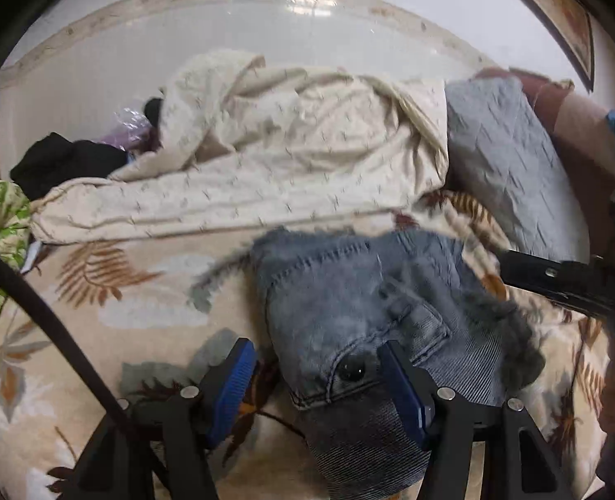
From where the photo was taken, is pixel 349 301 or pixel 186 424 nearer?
pixel 186 424

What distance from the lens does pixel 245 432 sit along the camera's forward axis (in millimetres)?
136

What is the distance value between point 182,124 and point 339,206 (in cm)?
29.5

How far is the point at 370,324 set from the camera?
0.488 ft

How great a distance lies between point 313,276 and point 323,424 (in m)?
0.104

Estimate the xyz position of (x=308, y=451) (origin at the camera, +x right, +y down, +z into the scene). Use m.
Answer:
(0.000, 0.133, 0.129)

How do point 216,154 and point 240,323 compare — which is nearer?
point 240,323

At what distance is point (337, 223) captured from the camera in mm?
377

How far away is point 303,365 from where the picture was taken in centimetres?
13.6

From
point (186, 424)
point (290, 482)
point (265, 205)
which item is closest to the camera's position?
point (186, 424)

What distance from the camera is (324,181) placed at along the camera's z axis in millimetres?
425

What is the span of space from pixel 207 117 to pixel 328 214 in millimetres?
266

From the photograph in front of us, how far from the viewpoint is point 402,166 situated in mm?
485

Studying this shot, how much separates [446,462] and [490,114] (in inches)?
29.01

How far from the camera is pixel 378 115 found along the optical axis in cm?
49.5

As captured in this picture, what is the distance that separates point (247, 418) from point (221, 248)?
0.662 feet

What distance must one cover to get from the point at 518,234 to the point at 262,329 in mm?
498

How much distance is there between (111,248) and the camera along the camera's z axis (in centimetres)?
26.4

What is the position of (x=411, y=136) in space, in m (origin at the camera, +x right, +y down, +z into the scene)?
(0.226, -0.258, 0.487)

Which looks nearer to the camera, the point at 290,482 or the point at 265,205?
the point at 290,482

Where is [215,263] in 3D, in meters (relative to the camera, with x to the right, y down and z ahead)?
(-0.104, 0.014, 0.273)

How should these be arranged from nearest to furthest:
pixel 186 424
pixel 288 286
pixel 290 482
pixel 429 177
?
pixel 186 424 → pixel 290 482 → pixel 288 286 → pixel 429 177

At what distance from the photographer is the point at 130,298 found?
0.694 feet
